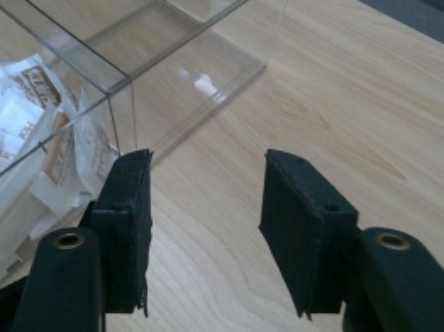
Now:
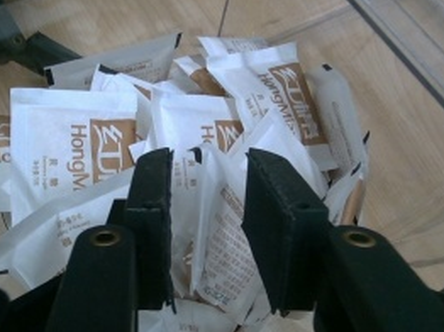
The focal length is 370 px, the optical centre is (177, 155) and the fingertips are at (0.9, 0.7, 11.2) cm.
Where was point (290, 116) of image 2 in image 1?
[32, 94]
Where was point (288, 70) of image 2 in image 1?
[34, 70]
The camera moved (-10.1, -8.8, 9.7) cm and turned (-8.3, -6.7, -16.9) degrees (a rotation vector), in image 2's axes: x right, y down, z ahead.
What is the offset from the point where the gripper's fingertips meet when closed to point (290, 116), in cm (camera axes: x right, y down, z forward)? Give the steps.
Same point in image 1: (32, 94)
Lens distortion: small
Without the rotation = (32, 94) rotated by (8.3, 6.7, 16.9) degrees = (106, 7)
Disparity in x = 106 - 290 = -184 px
Pixels from centre = 106 - 177 = -71 px
Depth = (focal length * move right - pixels from centre * move ahead) / disparity = (370 * (-10.1) - (-71) * 9.7) / (-184) = (-3737 - (-688.7)) / (-184) = -3048.3 / (-184) = 16.6 cm
Right of the camera = (x - centre x) * depth / focal length = (290 - 177) * 16.6 / 370 = 5.1 cm
Down from the camera = (y - centre y) * depth / focal length = (116 - 155) * 16.6 / 370 = -1.7 cm
From the fingertips = (right, down, depth) - fingertips = (5.1, -1.7, 16.6) - (0.9, 0.7, 11.2) = (4.2, -2.4, 5.4) cm
If I closed now, would that point be between the fingertips? no
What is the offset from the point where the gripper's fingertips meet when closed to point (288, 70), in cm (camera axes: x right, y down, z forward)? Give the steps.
Same point in image 1: (34, 70)
Lens distortion: small
Without the rotation = (34, 70) rotated by (8.3, 6.7, 16.9) degrees = (114, -17)
Disparity in x = 114 - 288 = -174 px
Pixels from centre = 114 - 177 = -63 px
Depth = (focal length * move right - pixels from centre * move ahead) / disparity = (370 * (-10.1) - (-63) * 9.7) / (-174) = (-3737 - (-611.1)) / (-174) = -3125.9 / (-174) = 18.0 cm
Right of the camera = (x - centre x) * depth / focal length = (288 - 177) * 18.0 / 370 = 5.4 cm
Down from the camera = (y - centre y) * depth / focal length = (70 - 155) * 18.0 / 370 = -4.1 cm
From the fingertips = (right, down, depth) - fingertips = (5.4, -4.1, 18.0) - (0.9, 0.7, 11.2) = (4.5, -4.8, 6.8) cm
If I closed now, would that point be between the fingertips? no
